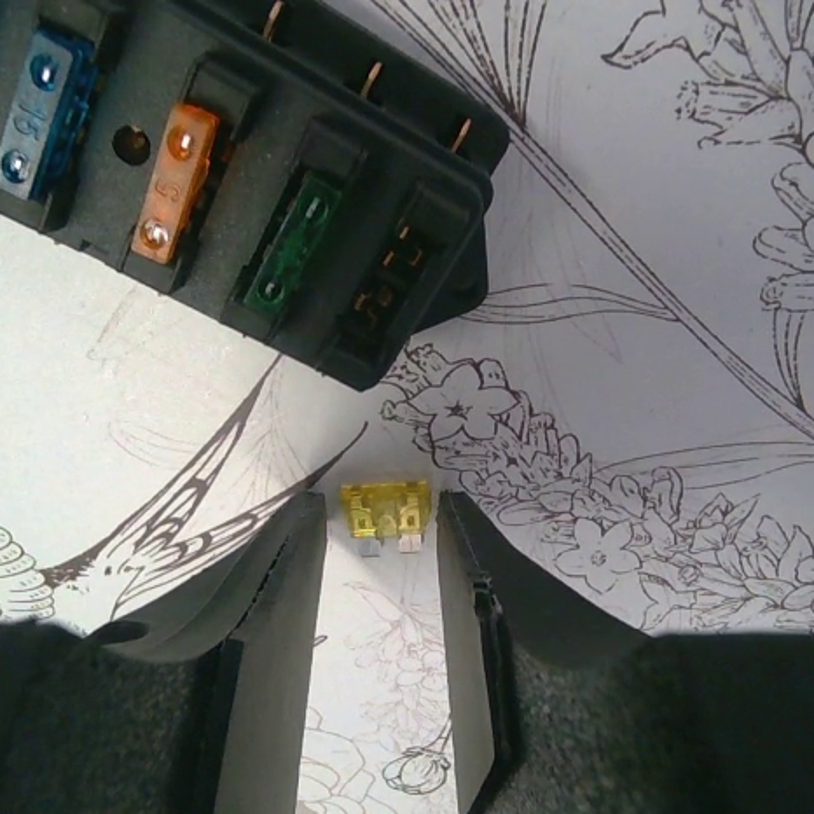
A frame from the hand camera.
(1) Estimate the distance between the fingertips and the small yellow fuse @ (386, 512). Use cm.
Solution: 0.6 cm
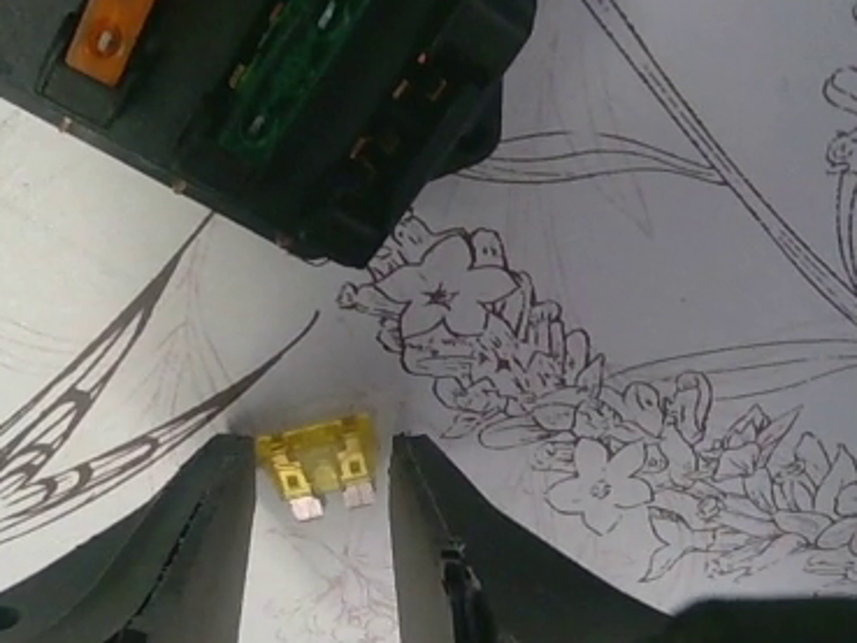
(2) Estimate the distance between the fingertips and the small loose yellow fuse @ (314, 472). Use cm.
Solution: 0.5 cm
